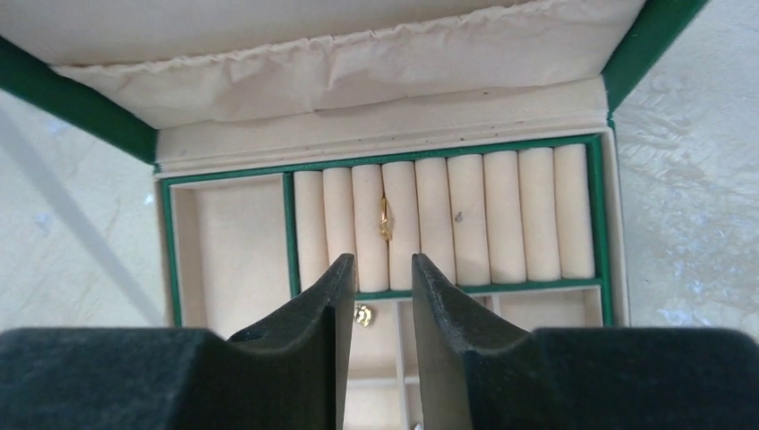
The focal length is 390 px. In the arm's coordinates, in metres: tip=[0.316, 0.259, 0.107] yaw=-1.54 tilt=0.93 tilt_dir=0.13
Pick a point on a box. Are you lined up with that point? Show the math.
Box: at (494, 80)
Going straight down, the gripper lands at: (394, 254)
Gap right in the picture ≈ 0.045 m
Gap up in the picture ≈ 0.076 m
Picture right, in the arm's axes = (cos(yaw), sin(yaw)) = (cos(-1.54), sin(-1.54)) = (0.031, -1.000)
Picture up, in the arm's axes = (-sin(yaw), cos(yaw)) = (1.000, 0.031)
Move = gap right * picture right + gap up * picture up = 0.045 * (0.031, -1.000) + 0.076 * (1.000, 0.031) = (0.077, -0.043) m
Target = tip + move = (0.316, 0.259) + (0.077, -0.043) = (0.393, 0.216) m
Distance to move = sqrt(0.077^2 + (-0.043)^2) = 0.088 m
Lined up (within 0.02 m)? 0.088 >= 0.02, so no
